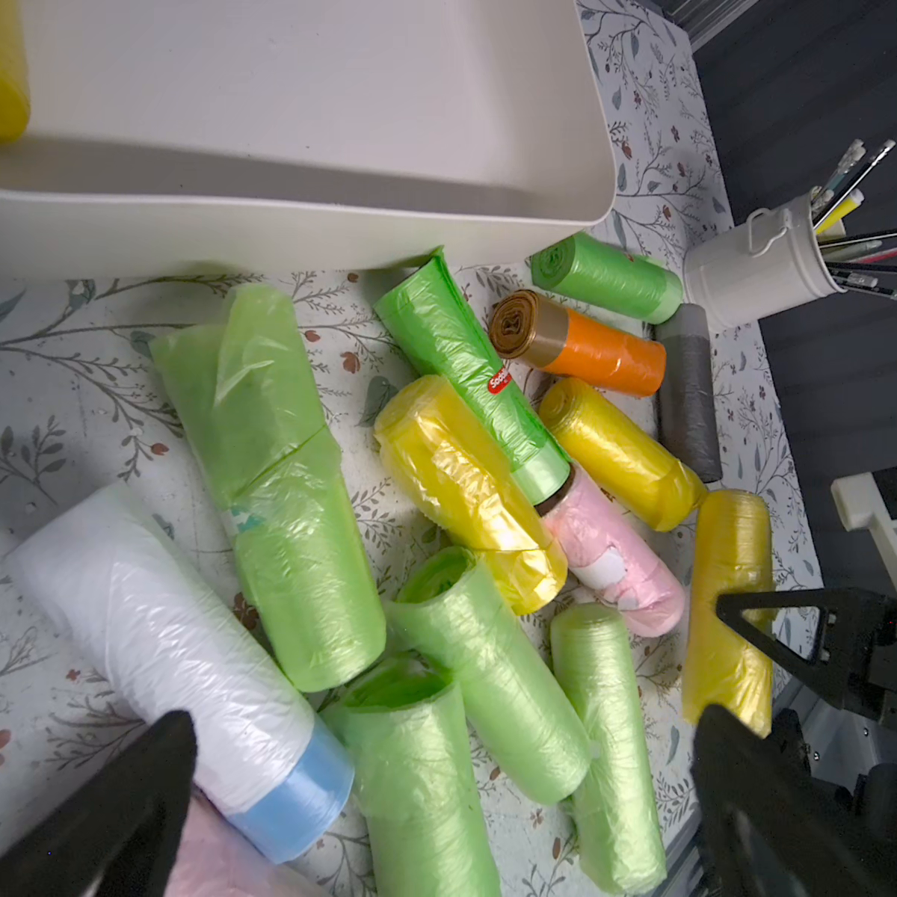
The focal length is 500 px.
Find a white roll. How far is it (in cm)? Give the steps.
Position in the image: (158, 629)
Edge pixels: (57, 517), (324, 833)
Size in the image = √((324 − 57)² + (833 − 517)²) = 414 px
Actual size ≈ 14.4 cm
Depth = focal length × actual size / size in the image = 500 × 14.4 / 414 = 17.4 cm
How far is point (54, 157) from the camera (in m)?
0.20
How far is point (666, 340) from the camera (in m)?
0.44
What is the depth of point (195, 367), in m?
0.20
